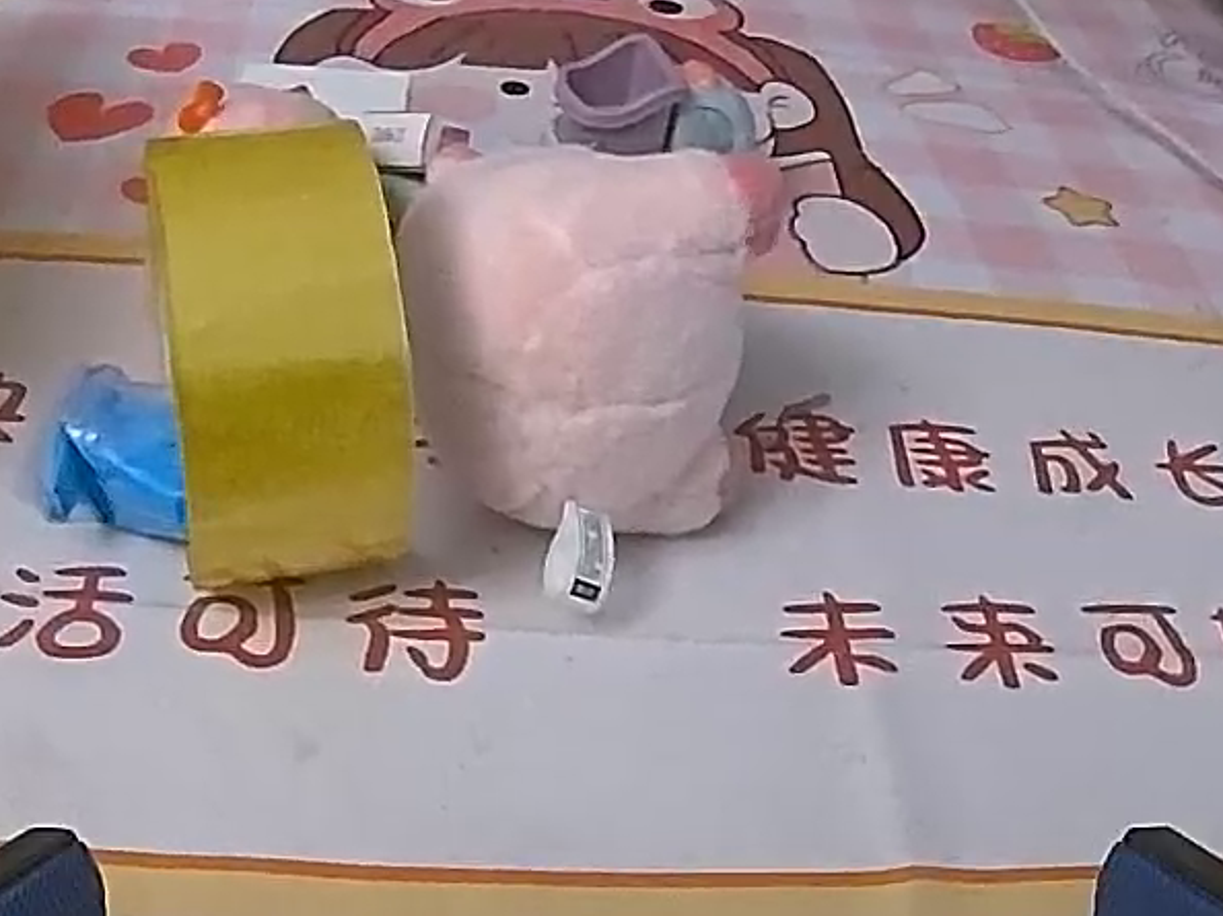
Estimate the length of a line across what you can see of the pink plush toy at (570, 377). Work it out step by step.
Real size ≈ 7.3 cm
Edge pixels: (564, 512), (581, 148)
Apparent size = sqrt((581 - 564)^2 + (512 - 148)^2) = 364 px
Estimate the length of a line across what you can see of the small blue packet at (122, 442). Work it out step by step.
Real size ≈ 3.1 cm
Edge pixels: (106, 527), (135, 381)
Apparent size = sqrt((135 - 106)^2 + (527 - 381)^2) = 149 px
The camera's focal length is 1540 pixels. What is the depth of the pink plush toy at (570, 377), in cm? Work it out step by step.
Distance = focal length * real size / apparent size = 1540 * 7.3 / 364 = 30.9 cm
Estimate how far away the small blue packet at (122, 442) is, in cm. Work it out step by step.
Distance = focal length * real size / apparent size = 1540 * 3.1 / 149 = 32.0 cm
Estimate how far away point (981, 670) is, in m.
0.322
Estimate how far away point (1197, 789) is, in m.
0.301
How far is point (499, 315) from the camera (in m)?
0.295
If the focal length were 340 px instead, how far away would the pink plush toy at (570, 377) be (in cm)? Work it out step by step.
Distance = focal length * real size / apparent size = 340 * 7.3 / 364 = 6.8 cm
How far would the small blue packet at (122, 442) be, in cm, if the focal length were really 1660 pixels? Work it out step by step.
Distance = focal length * real size / apparent size = 1660 * 3.1 / 149 = 34.5 cm
